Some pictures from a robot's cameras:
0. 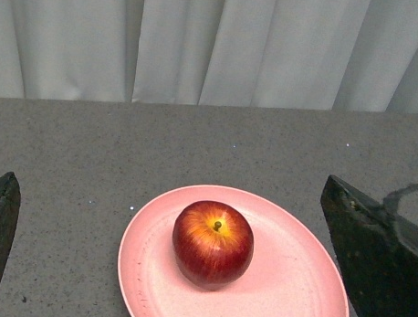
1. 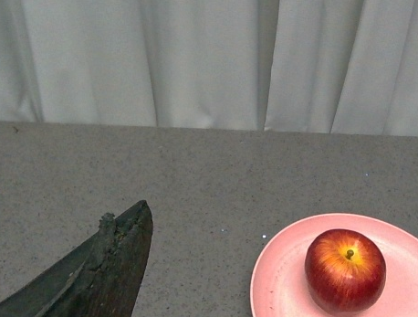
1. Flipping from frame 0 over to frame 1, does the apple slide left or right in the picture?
right
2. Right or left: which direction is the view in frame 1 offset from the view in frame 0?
left
